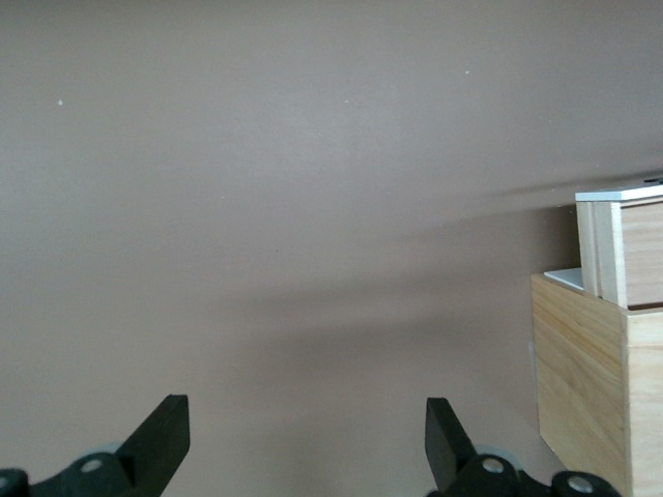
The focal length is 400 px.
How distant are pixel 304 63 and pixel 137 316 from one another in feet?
1.457

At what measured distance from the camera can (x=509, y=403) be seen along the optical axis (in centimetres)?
61.3

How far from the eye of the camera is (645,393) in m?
0.392

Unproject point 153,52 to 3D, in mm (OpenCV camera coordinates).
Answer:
(-248, -275, 545)

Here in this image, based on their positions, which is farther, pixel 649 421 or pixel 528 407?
pixel 528 407

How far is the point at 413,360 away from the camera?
0.607 m

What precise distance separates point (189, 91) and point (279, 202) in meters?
0.196

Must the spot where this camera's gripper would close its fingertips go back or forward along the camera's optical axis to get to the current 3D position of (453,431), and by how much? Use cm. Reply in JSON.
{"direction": "back", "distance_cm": 4.1}

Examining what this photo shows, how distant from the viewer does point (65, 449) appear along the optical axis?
65.0 centimetres

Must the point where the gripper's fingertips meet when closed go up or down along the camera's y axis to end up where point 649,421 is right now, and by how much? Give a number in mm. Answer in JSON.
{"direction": "down", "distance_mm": 106}

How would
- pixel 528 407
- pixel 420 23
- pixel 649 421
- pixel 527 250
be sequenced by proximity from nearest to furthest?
1. pixel 649 421
2. pixel 420 23
3. pixel 527 250
4. pixel 528 407

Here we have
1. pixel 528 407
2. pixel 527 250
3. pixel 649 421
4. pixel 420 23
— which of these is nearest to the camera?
pixel 649 421

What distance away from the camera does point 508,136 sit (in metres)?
0.549

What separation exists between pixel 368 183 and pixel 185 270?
0.973ft

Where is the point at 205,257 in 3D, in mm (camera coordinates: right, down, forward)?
(-190, 6, 591)

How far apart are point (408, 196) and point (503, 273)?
0.590 feet

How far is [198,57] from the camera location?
544mm

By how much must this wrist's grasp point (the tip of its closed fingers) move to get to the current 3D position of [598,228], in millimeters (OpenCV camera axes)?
(297, -89, 269)

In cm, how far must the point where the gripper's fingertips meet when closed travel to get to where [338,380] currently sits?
47.2

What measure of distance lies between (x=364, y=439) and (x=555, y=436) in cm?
27.8

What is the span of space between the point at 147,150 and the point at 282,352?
0.353 metres

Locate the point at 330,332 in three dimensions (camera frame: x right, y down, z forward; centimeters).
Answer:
(-0.6, 12.0, 60.4)

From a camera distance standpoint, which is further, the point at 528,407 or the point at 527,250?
the point at 528,407

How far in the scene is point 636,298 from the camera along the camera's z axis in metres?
0.445

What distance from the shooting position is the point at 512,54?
20.94 inches

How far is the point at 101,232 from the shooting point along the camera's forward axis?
58.9 cm

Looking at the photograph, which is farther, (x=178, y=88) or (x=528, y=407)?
(x=528, y=407)
